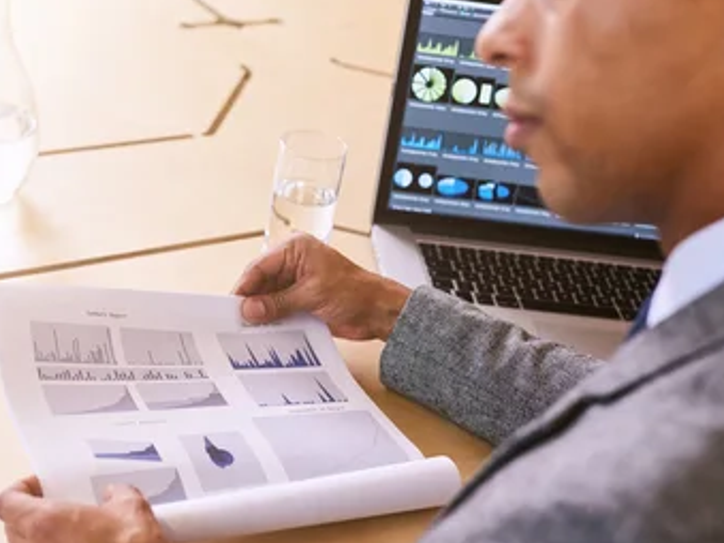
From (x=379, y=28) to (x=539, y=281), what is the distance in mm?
870

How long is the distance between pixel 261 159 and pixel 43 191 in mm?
306

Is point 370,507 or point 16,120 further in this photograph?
point 16,120

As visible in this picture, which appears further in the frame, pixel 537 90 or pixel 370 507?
pixel 370 507

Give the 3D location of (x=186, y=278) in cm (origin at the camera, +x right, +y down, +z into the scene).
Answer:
(-19, 1, 137)

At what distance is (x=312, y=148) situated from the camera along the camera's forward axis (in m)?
1.50

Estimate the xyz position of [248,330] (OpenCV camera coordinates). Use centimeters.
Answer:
(-11, 6, 124)

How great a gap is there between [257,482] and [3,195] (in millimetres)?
570

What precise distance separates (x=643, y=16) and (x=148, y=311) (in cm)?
59

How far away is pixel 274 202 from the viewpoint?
1.47 m

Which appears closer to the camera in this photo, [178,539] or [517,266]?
[178,539]

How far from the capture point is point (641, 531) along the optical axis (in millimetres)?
600

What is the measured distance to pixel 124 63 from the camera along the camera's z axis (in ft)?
6.26

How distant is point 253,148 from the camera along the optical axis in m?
1.71

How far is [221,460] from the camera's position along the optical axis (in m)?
1.05

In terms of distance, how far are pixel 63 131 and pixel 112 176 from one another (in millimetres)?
139

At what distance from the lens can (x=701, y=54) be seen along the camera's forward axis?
2.52 ft

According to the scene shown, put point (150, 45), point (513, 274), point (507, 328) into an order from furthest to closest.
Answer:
point (150, 45) → point (513, 274) → point (507, 328)

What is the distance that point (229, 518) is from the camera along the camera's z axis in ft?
3.19

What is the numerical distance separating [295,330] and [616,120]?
0.52 meters

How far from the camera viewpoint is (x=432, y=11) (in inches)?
57.3

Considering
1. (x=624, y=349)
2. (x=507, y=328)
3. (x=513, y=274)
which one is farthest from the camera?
(x=513, y=274)

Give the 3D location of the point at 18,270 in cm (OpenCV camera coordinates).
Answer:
(-36, 0, 133)
